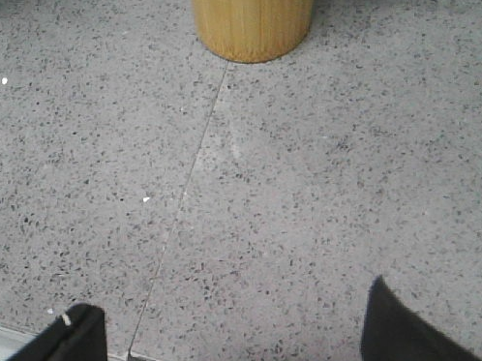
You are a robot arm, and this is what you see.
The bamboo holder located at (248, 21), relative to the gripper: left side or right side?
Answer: Right.
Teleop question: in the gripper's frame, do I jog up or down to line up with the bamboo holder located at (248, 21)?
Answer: Up.
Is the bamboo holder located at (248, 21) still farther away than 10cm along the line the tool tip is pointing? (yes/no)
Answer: Yes.
